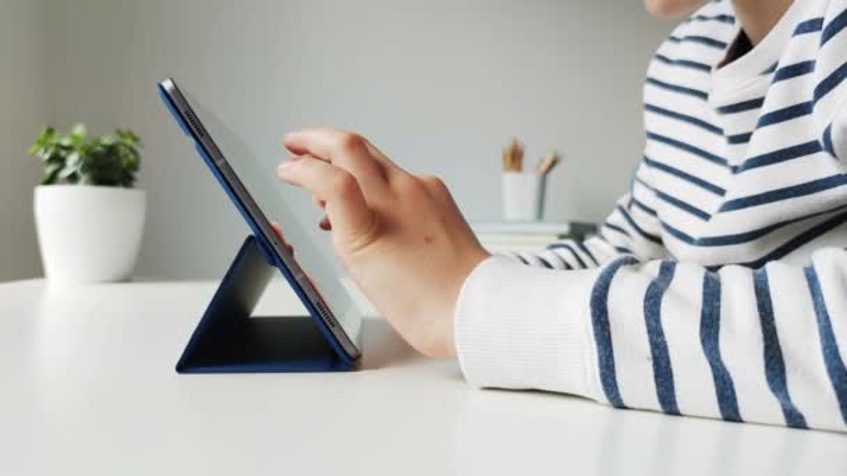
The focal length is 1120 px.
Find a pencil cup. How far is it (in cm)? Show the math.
Location: (523, 196)
Edges: (521, 173), (523, 220)
Apparent size = sqrt((523 - 521)**2 + (220 - 173)**2) = 47 px
True size ~ 8.1 cm
Distance from the camera = focal length * true size / apparent size = 1120 * 8.1 / 47 = 193.0 cm
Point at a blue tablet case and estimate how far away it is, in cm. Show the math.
Location: (238, 324)
Edges: (158, 88), (280, 369)
Apparent size = sqrt((280 - 158)**2 + (369 - 88)**2) = 306 px
True size ~ 16.5 cm
Distance from the camera = focal length * true size / apparent size = 1120 * 16.5 / 306 = 60.4 cm
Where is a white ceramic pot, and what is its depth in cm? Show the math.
Location: (88, 231)
Edges: (38, 230), (142, 233)
Apparent size = sqrt((142 - 38)**2 + (233 - 230)**2) = 104 px
True size ~ 10.2 cm
Distance from the camera = focal length * true size / apparent size = 1120 * 10.2 / 104 = 109.8 cm
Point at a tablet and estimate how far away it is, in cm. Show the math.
Location: (251, 206)
Edges: (170, 78), (360, 354)
Apparent size = sqrt((360 - 170)**2 + (354 - 78)**2) = 335 px
True size ~ 17.0 cm
Distance from the camera = focal length * true size / apparent size = 1120 * 17.0 / 335 = 56.8 cm
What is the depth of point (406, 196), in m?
0.62
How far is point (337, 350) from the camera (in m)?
0.57
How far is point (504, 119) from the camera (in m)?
2.07
